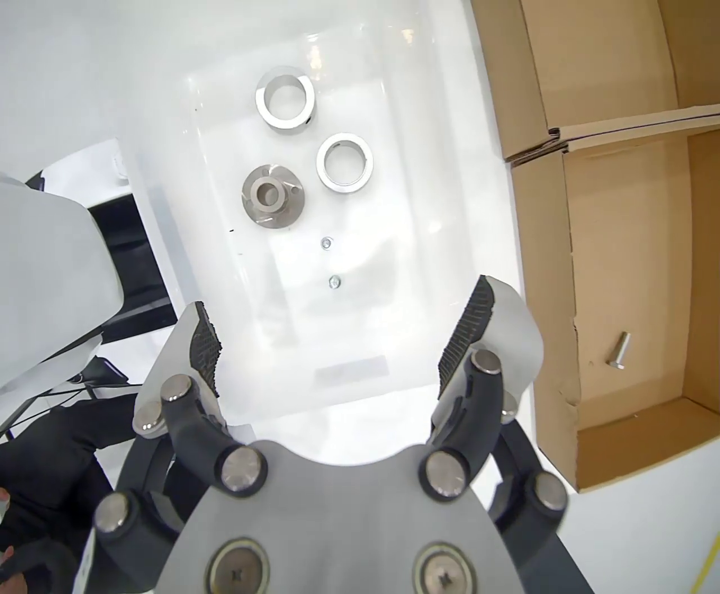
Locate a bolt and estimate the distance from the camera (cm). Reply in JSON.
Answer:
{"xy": [620, 350], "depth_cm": 26.8}

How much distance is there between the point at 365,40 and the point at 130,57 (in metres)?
0.212

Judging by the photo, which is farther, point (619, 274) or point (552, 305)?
point (619, 274)

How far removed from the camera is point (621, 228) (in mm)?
249

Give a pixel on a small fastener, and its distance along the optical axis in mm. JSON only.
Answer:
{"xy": [336, 281], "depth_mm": 266}

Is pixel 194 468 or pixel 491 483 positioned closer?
pixel 194 468

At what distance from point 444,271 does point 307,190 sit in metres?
0.153

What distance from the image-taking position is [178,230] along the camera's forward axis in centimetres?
25.8

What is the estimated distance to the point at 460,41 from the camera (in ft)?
0.710

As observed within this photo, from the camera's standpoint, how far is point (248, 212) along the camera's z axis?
24.3cm

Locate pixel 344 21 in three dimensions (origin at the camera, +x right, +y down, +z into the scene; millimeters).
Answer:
(1, -227, 215)

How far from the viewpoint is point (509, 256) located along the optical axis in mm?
259

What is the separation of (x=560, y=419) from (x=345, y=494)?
0.976 ft

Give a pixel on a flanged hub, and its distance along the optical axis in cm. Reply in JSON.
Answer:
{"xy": [273, 196], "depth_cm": 23.1}

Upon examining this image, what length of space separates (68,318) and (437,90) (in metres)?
0.404

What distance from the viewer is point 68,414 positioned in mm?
644

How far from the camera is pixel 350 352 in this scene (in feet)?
0.943

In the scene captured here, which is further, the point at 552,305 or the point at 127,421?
the point at 127,421

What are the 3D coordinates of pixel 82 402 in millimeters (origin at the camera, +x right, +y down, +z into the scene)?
(-705, 307, 698)

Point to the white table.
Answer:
(638,517)

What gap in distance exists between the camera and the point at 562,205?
0.612 ft
